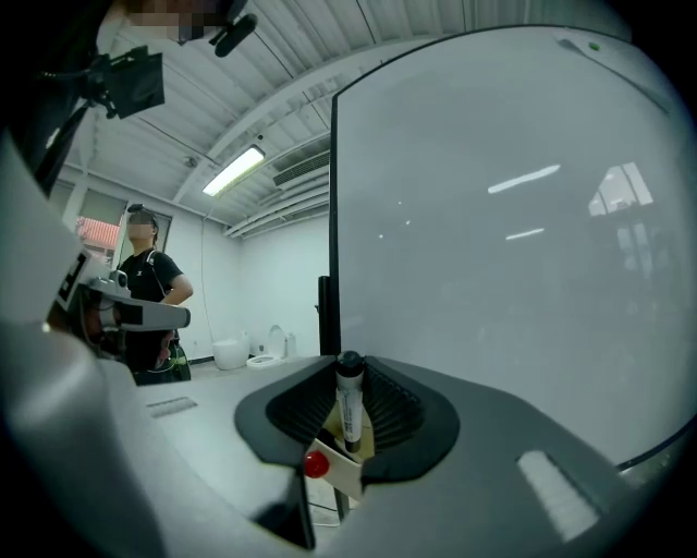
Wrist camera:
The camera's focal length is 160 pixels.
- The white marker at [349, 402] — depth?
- About 9.7 cm.
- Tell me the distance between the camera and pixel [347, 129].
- About 29.2 cm.
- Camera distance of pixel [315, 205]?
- About 241.2 cm.
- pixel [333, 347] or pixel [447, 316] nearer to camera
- Pixel [447, 316].
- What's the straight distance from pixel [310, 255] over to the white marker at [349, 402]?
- About 250.9 cm.
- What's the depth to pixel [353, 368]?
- About 9.3 cm.
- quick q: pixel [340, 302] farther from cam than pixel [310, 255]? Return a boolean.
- False
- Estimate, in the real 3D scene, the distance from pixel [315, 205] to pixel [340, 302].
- About 249.5 cm.
